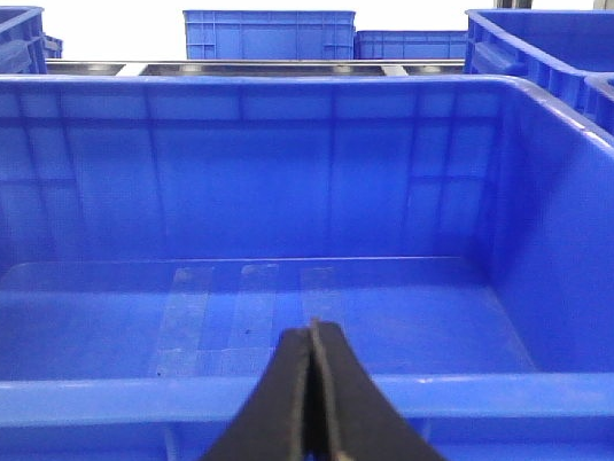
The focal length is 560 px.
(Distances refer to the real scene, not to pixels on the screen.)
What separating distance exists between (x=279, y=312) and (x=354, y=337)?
0.061 metres

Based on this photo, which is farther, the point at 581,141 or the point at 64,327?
the point at 64,327

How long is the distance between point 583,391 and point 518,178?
275 millimetres

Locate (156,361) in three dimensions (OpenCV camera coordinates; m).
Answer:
(-0.101, 0.088, 0.382)

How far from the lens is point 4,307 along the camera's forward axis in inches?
16.93

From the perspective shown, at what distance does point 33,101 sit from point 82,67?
728 millimetres

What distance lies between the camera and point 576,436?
0.584 feet

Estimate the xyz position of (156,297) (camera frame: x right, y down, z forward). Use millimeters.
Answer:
(-118, 53, 445)

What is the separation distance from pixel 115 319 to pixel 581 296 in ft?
1.030

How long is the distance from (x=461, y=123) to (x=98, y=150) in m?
0.282

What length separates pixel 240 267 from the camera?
480mm

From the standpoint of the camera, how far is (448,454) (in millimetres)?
175

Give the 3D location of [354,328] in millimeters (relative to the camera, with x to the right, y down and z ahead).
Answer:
(35, 72, 418)

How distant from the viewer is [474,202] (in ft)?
1.557

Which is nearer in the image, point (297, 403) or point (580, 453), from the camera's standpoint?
point (297, 403)

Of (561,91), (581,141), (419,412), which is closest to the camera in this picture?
(419,412)

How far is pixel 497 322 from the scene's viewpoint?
16.83 inches

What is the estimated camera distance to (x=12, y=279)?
1.512 ft

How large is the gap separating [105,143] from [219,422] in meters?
0.320

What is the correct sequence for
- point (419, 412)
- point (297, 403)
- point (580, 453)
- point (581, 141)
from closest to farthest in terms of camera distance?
point (297, 403) → point (419, 412) → point (580, 453) → point (581, 141)

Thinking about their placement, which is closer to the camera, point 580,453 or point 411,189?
point 580,453

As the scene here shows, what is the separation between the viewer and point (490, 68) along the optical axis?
2.030ft

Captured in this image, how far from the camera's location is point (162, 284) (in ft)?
1.505
